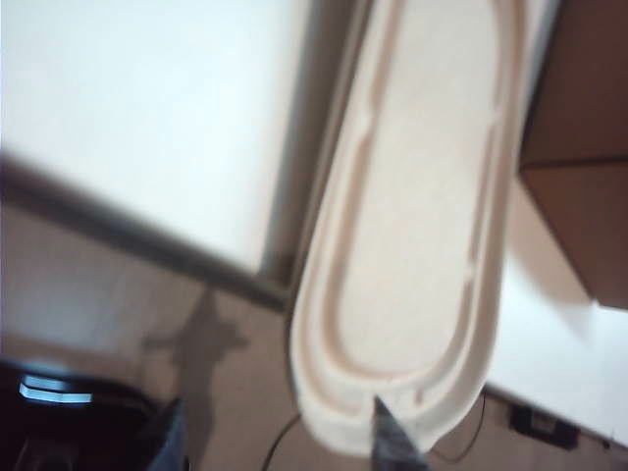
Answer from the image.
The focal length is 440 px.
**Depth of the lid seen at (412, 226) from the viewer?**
I'd say 166 mm.

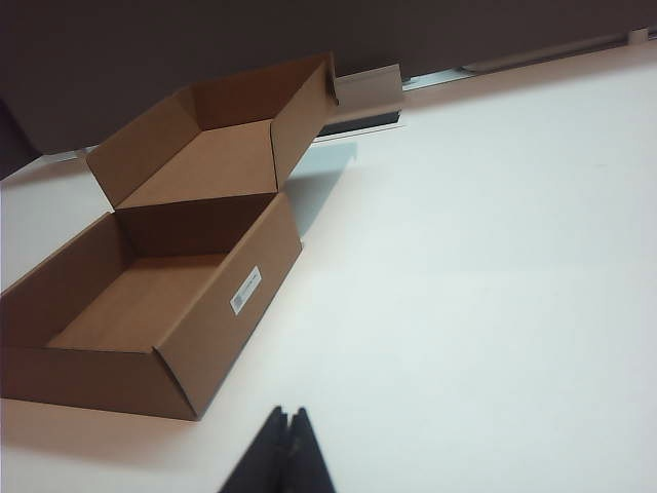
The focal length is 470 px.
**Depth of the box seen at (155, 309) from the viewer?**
I'd say 402 mm.

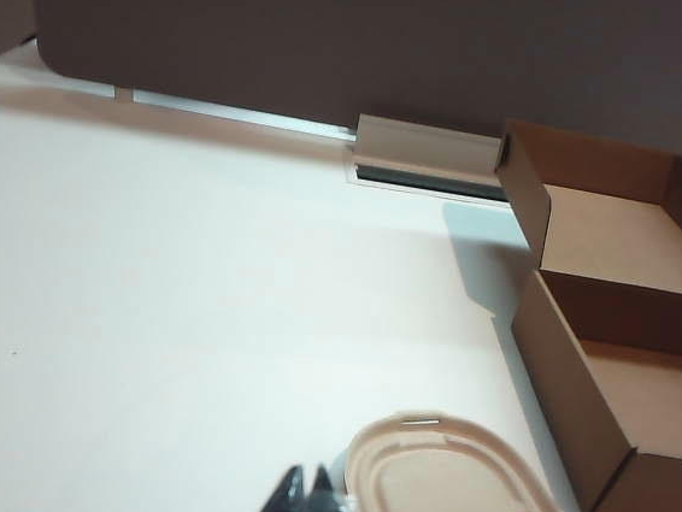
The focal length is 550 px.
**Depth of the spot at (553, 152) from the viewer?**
I'd say 602 mm.

